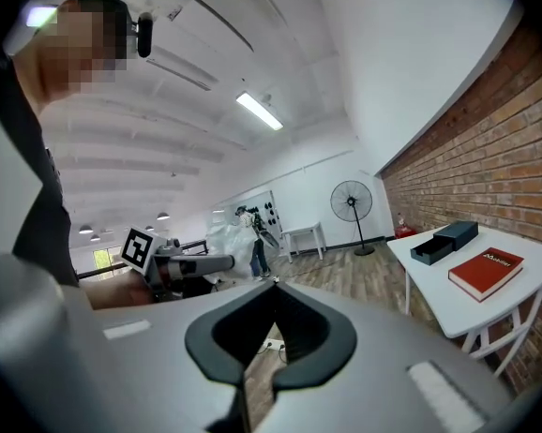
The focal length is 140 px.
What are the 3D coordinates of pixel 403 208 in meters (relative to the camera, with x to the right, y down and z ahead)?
(1.990, -0.112, 1.638)

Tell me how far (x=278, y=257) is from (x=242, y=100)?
12.131ft

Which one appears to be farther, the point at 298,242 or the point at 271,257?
the point at 271,257

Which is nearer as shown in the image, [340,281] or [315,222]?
[340,281]

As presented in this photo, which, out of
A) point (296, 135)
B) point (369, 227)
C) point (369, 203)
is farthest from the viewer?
point (296, 135)

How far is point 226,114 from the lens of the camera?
2.549 meters

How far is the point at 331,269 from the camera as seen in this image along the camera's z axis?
2295 mm

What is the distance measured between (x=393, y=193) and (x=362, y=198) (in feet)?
1.910

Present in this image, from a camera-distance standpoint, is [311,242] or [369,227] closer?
[369,227]

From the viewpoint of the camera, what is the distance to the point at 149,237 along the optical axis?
0.183 meters

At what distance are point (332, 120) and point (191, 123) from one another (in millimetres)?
3166

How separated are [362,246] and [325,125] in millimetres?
2922

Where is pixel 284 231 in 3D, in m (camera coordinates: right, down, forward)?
(0.334, 0.383, 3.455)

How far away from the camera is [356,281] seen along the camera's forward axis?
1670 millimetres

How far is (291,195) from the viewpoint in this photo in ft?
11.916

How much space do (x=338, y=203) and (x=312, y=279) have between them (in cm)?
155.3

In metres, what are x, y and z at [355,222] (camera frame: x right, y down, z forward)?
(1.931, 0.145, 2.917)

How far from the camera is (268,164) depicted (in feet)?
12.568

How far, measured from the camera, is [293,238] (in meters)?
3.720

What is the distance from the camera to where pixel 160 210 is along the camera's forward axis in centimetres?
506.1

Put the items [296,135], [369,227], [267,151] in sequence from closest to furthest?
[369,227] < [296,135] < [267,151]

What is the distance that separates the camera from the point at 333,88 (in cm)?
195.6

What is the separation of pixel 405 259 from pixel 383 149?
1.645m
